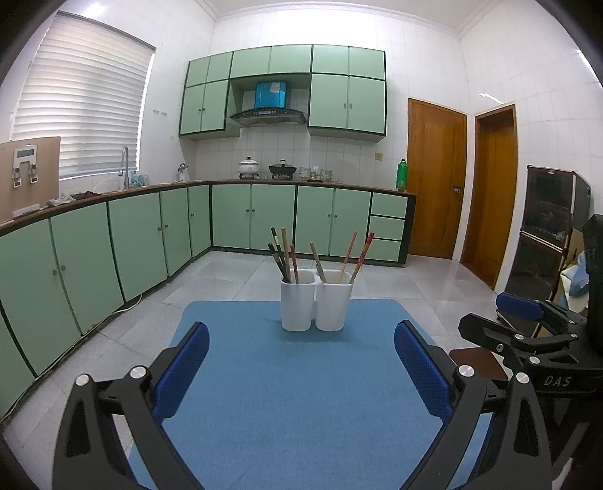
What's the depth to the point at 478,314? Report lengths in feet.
I'd estimate 4.6 ft.
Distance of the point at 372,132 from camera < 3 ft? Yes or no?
no
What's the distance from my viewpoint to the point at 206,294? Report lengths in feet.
It's about 5.1 ft away.
